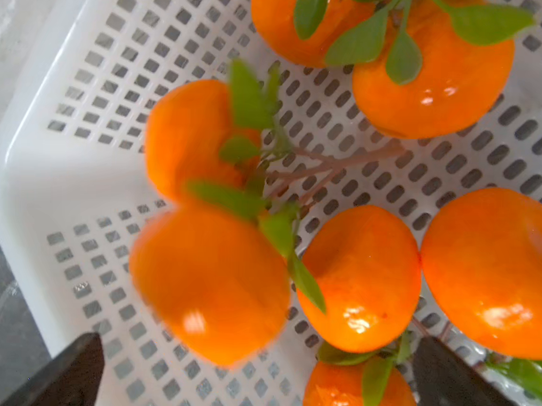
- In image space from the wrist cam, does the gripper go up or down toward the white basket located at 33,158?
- Up, as the camera sees it.
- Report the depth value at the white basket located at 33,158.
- I'd estimate 16.2 cm.
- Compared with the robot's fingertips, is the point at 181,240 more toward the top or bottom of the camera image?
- The point at 181,240 is closer to the top edge than the robot's fingertips.
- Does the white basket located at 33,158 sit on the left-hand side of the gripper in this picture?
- Yes.
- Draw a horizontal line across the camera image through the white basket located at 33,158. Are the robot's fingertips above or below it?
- In the camera image, the robot's fingertips are below the white basket located at 33,158.
